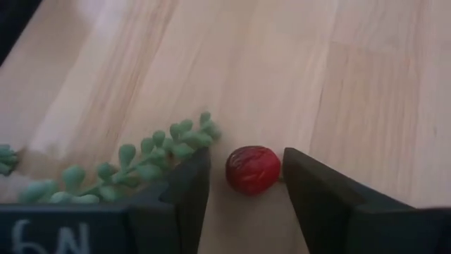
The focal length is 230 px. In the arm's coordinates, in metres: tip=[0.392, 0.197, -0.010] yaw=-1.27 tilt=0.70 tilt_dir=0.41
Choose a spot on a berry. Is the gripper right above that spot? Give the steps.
Berry: at (253, 169)
Spot straight below the gripper: (247, 164)
Gap right in the picture ≈ 0.002 m
Gap up in the picture ≈ -0.005 m
Picture right, in the arm's axes = (cos(yaw), sin(yaw)) = (cos(-1.27), sin(-1.27)) = (0.296, -0.955)
Picture up, in the arm's axes = (-sin(yaw), cos(yaw)) = (0.955, 0.296)
Move = gap right × picture right + gap up × picture up = 0.002 × (0.296, -0.955) + (-0.005) × (0.955, 0.296) = (-0.004, -0.003) m
New position = tip + move = (0.392, 0.197) + (-0.004, -0.003) = (0.388, 0.194) m
Distance to move = √((-0.004)² + (-0.003)²) = 0.005 m
Lined up (within 0.02 m)? 0.005 < 0.02, so yes
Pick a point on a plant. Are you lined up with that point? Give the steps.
Plant: at (141, 159)
Spot straight below the gripper: (247, 164)
Gap right in the picture ≈ -0.050 m
Gap up in the picture ≈ 0.002 m
Picture right, in the arm's axes = (cos(yaw), sin(yaw)) = (cos(-1.27), sin(-1.27)) = (0.296, -0.955)
Picture up, in the arm's axes = (-sin(yaw), cos(yaw)) = (0.955, 0.296)
Move = gap right × picture right + gap up × picture up = -0.050 × (0.296, -0.955) + 0.002 × (0.955, 0.296) = (-0.013, 0.048) m
New position = tip + move = (0.392, 0.197) + (-0.013, 0.048) = (0.379, 0.245) m
Distance to move = √((-0.013)² + 0.048²) = 0.050 m
Lined up (within 0.02 m)? 0.050 ≥ 0.02, so no
